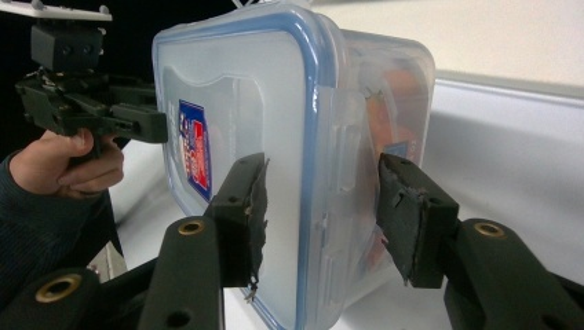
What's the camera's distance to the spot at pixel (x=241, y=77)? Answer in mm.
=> 119 mm.
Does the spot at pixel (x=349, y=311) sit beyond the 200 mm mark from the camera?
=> No.
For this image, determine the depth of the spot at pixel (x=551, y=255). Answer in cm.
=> 13.6 cm.
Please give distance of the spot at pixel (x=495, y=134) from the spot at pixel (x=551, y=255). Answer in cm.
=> 7.5 cm.
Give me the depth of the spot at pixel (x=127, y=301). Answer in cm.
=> 6.3 cm.
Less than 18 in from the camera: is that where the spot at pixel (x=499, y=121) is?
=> Yes.
